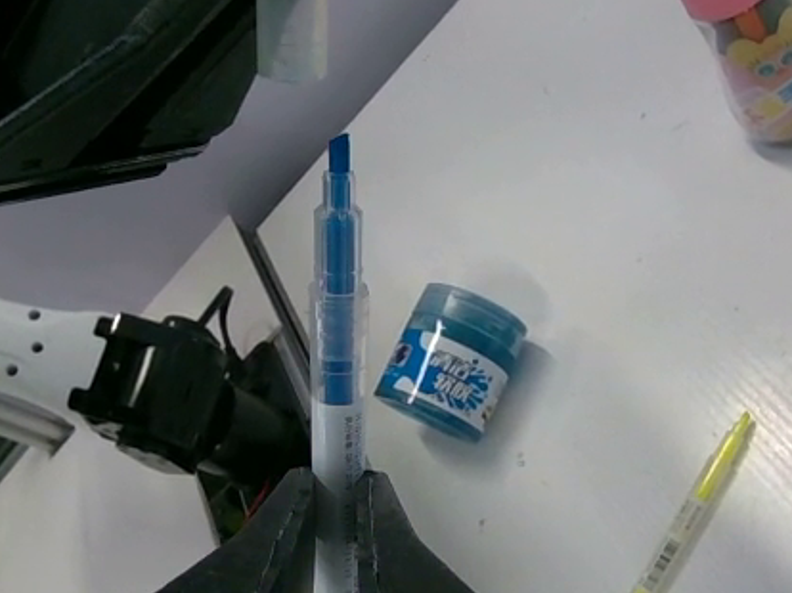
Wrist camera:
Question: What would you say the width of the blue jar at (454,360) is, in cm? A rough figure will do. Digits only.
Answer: 6

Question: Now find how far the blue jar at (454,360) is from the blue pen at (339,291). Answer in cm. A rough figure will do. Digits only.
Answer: 27

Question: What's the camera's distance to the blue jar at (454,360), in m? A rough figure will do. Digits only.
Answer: 0.39

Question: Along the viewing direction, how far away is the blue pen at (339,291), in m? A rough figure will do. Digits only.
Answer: 0.13

